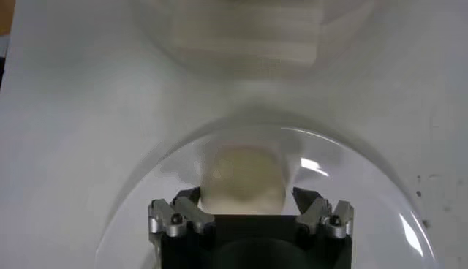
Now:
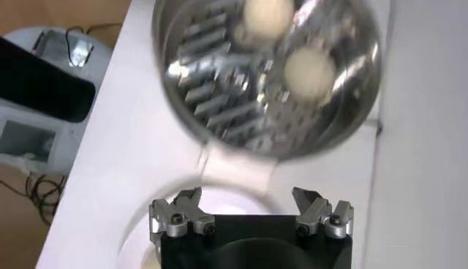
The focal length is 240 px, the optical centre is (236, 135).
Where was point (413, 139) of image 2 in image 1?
out of view
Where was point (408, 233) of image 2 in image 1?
out of view
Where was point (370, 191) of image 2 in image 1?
out of view
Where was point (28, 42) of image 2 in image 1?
out of view
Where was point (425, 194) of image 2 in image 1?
out of view
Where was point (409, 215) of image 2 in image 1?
out of view
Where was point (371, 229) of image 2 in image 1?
out of view
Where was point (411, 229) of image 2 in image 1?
out of view
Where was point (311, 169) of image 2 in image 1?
[394, 125]
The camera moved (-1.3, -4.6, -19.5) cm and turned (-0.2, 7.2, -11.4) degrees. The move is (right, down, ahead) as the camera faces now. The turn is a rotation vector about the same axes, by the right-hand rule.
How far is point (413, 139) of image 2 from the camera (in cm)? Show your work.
In image 1: out of view, so can't triangulate
Depth by eye ~ 41.7 cm
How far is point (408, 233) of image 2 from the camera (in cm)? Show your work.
In image 1: out of view, so can't triangulate
Depth by eye ~ 38.7 cm
